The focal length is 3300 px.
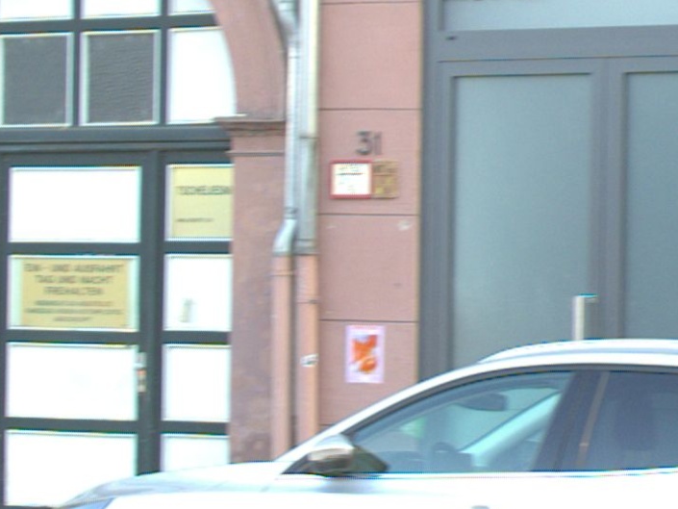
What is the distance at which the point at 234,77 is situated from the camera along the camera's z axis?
18.1 metres

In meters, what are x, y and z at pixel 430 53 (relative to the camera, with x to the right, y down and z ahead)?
(0.47, -1.04, 17.20)

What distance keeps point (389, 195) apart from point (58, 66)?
7.84 feet

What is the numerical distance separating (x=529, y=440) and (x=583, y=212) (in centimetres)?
349

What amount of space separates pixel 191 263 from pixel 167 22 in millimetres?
1347

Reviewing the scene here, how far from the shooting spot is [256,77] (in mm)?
17981

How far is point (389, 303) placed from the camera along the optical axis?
56.7ft

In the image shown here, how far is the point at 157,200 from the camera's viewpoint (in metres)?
18.3

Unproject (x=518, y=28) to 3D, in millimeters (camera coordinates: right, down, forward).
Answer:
(945, -1180, 17308)

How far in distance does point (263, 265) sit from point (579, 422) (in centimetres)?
446

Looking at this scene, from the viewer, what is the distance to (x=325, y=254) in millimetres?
17387

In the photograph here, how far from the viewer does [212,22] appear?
18.2 meters

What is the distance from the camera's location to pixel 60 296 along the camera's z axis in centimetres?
1860

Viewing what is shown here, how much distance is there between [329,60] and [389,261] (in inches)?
43.5

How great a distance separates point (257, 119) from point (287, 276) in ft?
2.81

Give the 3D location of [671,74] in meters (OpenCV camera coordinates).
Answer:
(1.68, -0.90, 16.57)

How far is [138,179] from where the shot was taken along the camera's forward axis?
18.4 m

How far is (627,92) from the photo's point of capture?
54.9 ft
